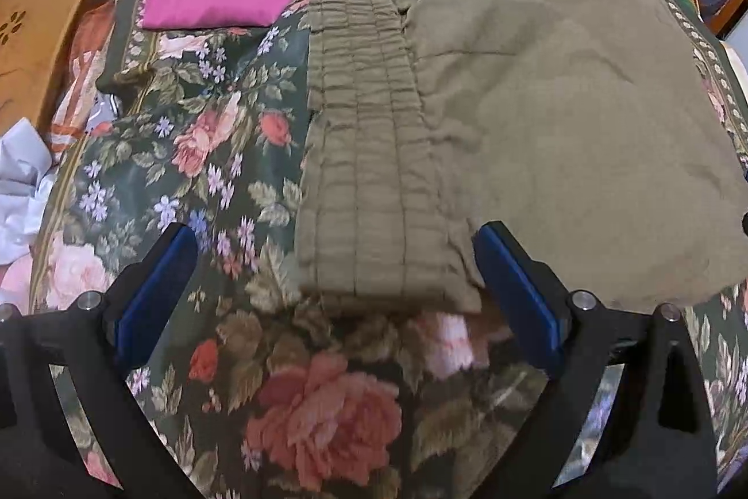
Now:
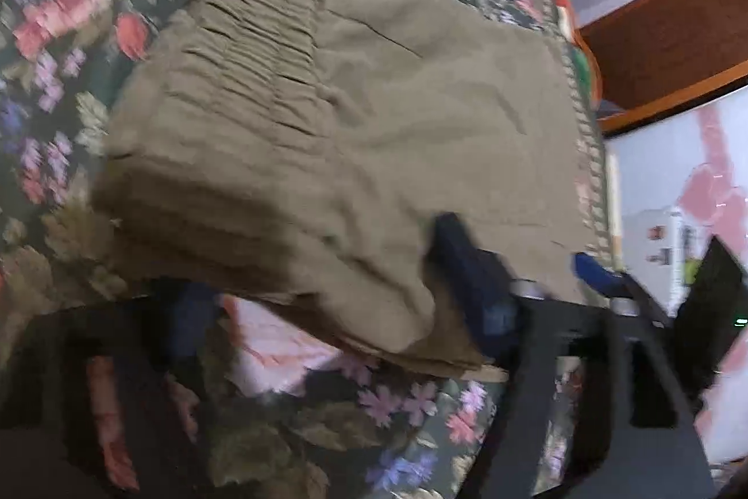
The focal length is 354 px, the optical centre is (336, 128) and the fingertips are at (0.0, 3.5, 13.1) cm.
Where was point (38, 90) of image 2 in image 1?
[214, 196]
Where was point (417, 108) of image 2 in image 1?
[524, 105]
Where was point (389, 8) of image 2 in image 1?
[473, 26]
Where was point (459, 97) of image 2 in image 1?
[560, 73]
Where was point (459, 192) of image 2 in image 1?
[581, 169]
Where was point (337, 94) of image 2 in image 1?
[451, 132]
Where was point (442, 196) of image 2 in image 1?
[565, 183]
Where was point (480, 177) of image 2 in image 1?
[599, 143]
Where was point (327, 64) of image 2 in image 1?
[436, 108]
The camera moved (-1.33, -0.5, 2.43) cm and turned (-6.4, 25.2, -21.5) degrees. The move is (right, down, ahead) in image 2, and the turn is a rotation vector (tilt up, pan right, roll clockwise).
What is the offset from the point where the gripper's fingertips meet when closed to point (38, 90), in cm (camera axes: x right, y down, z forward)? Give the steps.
Match in image 1: (214, 196)
Lens distortion: too large to triangulate
Estimated depth ≈ 11.7 cm
Right of the camera ≈ -13.5 cm
Down from the camera ≈ -1.7 cm
Offset = (right, down, depth) - fingertips = (-13.5, -1.7, 11.7) - (0.0, 3.5, 13.1) = (-13.5, -5.2, -1.4) cm
Would the fingertips close on that exact spot? no
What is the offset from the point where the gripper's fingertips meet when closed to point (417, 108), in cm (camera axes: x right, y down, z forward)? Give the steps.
Match in image 1: (524, 105)
Lens distortion: too large to triangulate
Estimated depth ≈ 14.8 cm
Right of the camera = (x - centre x) * depth / focal length = (417 - 336) * 14.8 / 354 = 3.4 cm
Down from the camera = (y - centre y) * depth / focal length = (108 - 128) * 14.8 / 354 = -0.8 cm
Offset = (right, down, depth) - fingertips = (3.4, -0.8, 14.8) - (0.0, 3.5, 13.1) = (3.4, -4.3, 1.7) cm
Would the fingertips close on that exact spot? no
